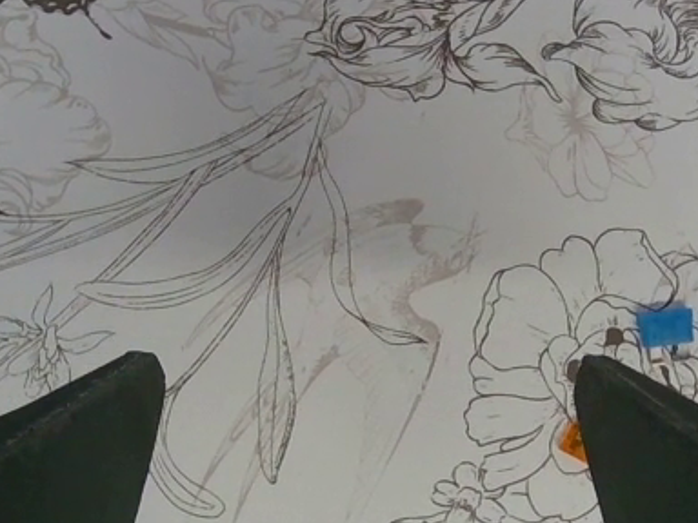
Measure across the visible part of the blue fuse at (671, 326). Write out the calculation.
True span ≈ 1.9 cm
Edges: (640, 332), (692, 322)
Span in pixels = √((692 − 640)² + (332 − 322)²) = 53 px
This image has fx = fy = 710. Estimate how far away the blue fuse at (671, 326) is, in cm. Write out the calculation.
Depth = focal length × true span / span in pixels = 710 × 1.9 / 53 = 25.5 cm
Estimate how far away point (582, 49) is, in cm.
25.9
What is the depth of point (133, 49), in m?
0.254
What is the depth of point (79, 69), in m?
0.253
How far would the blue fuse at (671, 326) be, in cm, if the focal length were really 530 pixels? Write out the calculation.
Depth = focal length × true span / span in pixels = 530 × 1.9 / 53 = 19.0 cm
